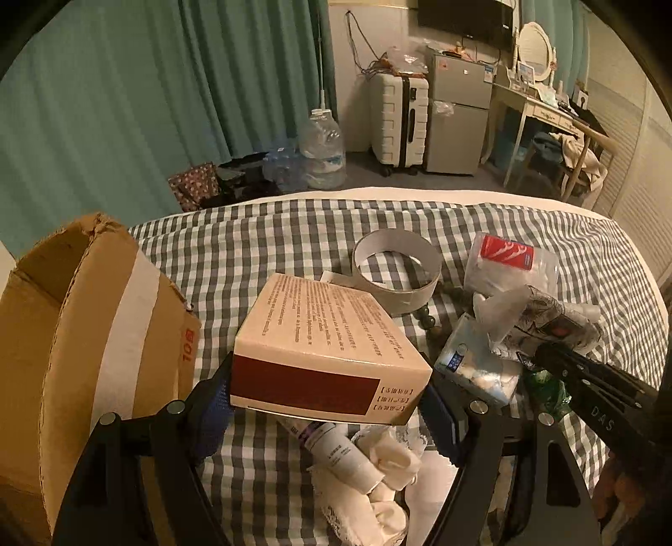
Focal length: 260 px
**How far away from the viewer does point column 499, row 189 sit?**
~1.324 m

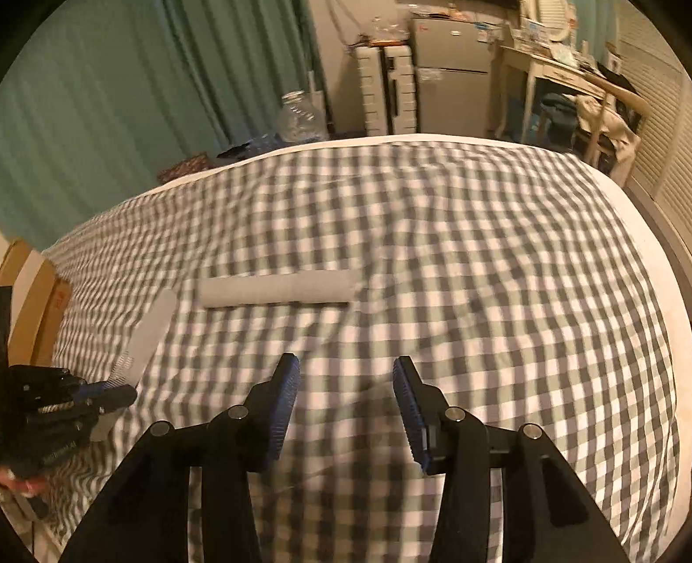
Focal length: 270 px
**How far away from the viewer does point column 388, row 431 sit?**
~0.133 m

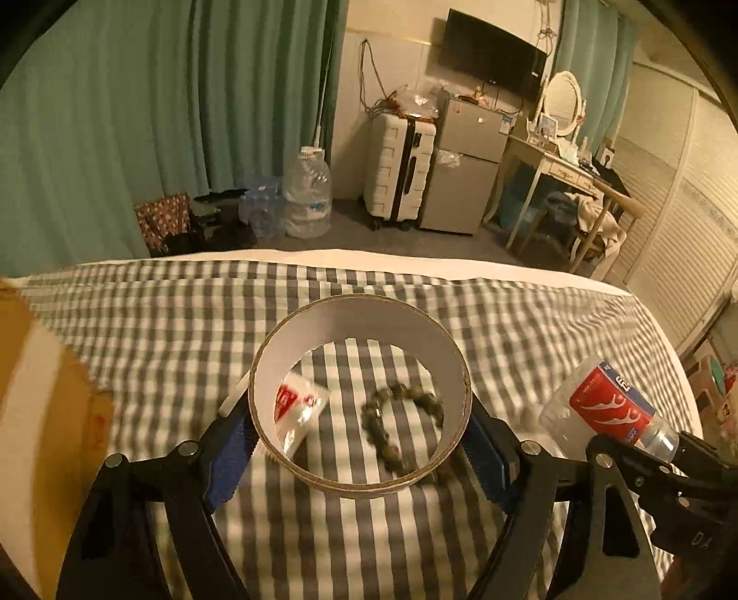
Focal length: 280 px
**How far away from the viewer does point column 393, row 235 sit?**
~1.477 m

